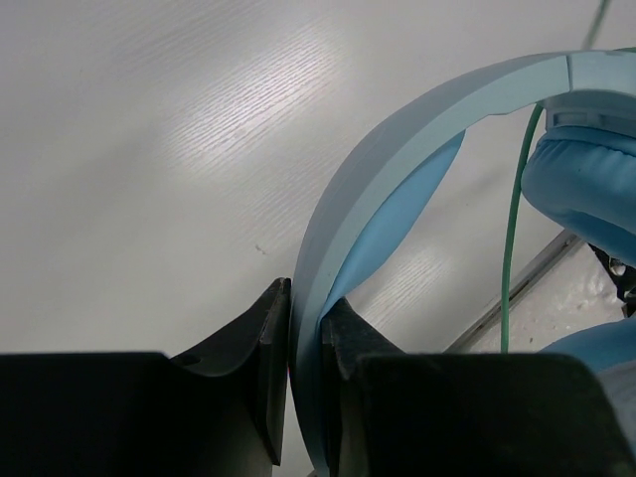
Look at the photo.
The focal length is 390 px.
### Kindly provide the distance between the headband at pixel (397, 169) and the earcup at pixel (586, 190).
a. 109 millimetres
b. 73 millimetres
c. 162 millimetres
b

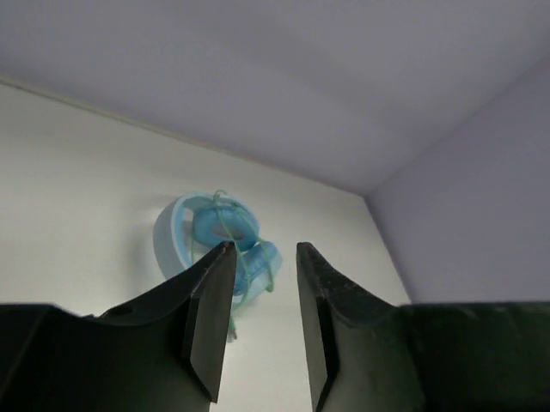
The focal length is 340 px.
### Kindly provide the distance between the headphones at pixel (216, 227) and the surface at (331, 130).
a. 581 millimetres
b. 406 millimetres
b

